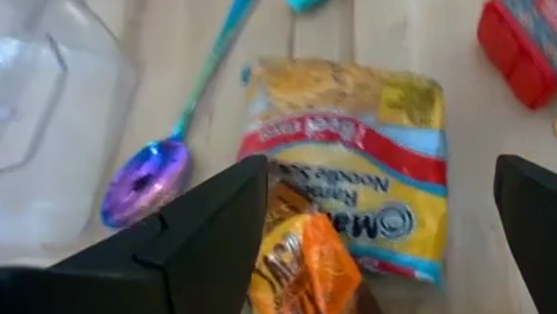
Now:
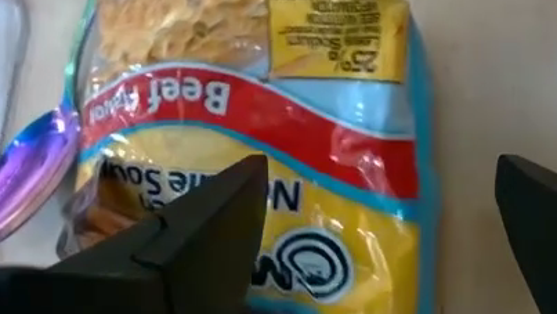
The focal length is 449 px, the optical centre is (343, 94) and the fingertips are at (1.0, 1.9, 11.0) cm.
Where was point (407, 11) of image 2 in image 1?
[444, 100]
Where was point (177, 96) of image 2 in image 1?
[325, 128]
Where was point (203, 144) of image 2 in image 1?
[338, 155]
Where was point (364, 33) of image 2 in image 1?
[426, 108]
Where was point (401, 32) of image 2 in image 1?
[443, 109]
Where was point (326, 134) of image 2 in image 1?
[404, 154]
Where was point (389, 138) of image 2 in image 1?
[437, 158]
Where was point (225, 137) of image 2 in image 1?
[350, 152]
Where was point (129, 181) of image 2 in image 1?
[289, 173]
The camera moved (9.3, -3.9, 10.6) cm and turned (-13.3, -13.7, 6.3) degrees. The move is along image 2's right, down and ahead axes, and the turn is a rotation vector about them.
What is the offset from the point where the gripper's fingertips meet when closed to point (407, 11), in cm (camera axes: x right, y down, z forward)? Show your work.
Same point in image 1: (444, 100)
Lens distortion: small
Without the rotation = (444, 100) rotated by (13.3, 13.7, -6.3) degrees = (565, -30)
Parallax in x = 565 - 407 = 158 px
Pixels from centre = 565 - 343 = 222 px
Depth = (focal length × move right - pixels from centre × move ahead) / parallax = (449 × 9.3 - 222 × 10.6) / 158 = (4175.7 - 2353.2) / 158 = 1822.5 / 158 = 11.5 cm
Right of the camera = (x - centre x) × depth / focal length = (407 - 343) × 11.5 / 449 = 1.6 cm
Down from the camera = (y - centre y) × depth / focal length = (11 - 94) × 11.5 / 449 = -2.1 cm
Offset = (right, down, depth) - fingertips = (1.6, -2.1, 11.5) - (1.0, 1.9, 11.0) = (0.6, -4.0, 0.5) cm
Would closing now pinch that exact spot? no
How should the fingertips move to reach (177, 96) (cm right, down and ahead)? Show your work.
Same point in image 1: (325, 128)
Lens distortion: small
Without the rotation = (325, 128) rotated by (13.3, 13.7, -6.3) degrees = (432, 18)
Parallax in x = 432 - 177 = 255 px
Pixels from centre = 432 - 343 = 89 px
Depth = (focal length × move right - pixels from centre × move ahead) / parallax = (449 × 9.3 - 89 × 10.6) / 255 = (4175.7 - 943.4) / 255 = 3232.3 / 255 = 12.7 cm
Right of the camera = (x - centre x) × depth / focal length = (177 - 343) × 12.7 / 449 = -4.7 cm
Down from the camera = (y - centre y) × depth / focal length = (96 - 94) × 12.7 / 449 = 0.1 cm
Offset = (right, down, depth) - fingertips = (-4.7, 0.1, 12.7) - (1.0, 1.9, 11.0) = (-5.7, -1.8, 1.7) cm
Would closing now pinch that exact spot? no
